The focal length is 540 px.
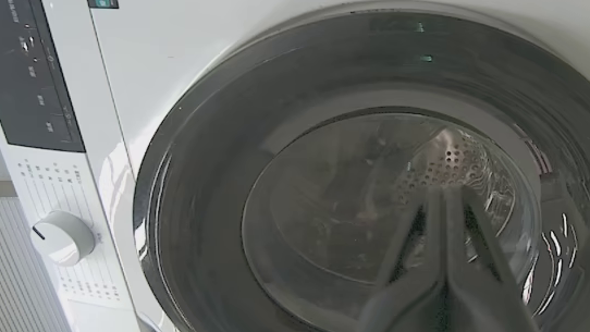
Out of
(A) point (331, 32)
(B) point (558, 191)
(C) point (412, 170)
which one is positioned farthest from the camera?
(C) point (412, 170)

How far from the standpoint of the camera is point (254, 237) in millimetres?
562

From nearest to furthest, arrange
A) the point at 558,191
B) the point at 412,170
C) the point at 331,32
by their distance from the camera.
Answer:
the point at 331,32, the point at 558,191, the point at 412,170

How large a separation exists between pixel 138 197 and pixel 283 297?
0.19 meters

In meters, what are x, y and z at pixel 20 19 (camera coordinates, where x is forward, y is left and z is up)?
(0.487, 0.221, 0.122)

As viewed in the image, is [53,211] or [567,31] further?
[53,211]

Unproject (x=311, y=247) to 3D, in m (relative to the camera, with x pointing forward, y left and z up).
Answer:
(0.590, -0.020, -0.086)

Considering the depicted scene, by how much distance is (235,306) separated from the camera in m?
0.58

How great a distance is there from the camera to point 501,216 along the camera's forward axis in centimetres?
51.3

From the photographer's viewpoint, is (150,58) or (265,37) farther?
(150,58)

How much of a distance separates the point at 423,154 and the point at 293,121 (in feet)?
0.48

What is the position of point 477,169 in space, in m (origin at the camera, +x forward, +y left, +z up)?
(0.501, -0.174, -0.005)

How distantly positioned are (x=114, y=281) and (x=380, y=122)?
330 millimetres

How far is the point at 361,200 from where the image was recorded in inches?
21.91

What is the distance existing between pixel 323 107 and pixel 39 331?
7.262 ft

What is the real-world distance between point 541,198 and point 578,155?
7.0 cm

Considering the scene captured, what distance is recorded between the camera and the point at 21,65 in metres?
0.51

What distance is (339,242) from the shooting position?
0.59 meters

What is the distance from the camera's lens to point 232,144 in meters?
0.46

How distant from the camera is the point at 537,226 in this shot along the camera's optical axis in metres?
0.49

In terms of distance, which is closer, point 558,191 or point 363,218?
point 558,191

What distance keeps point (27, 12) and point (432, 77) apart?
333 mm

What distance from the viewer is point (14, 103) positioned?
1.759 feet
